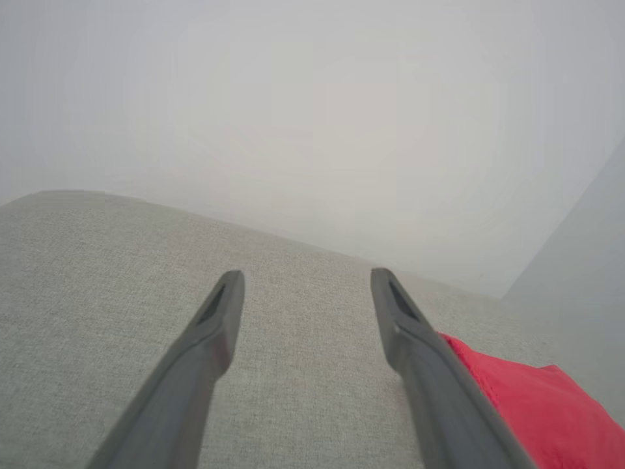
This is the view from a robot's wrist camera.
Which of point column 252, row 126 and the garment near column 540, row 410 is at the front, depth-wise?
garment near column 540, row 410
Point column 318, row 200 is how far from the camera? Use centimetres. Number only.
66
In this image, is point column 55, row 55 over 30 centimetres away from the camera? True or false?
True.
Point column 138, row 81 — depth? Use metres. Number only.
0.54
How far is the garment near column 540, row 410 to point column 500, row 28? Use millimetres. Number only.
569
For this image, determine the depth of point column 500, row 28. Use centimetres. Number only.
51
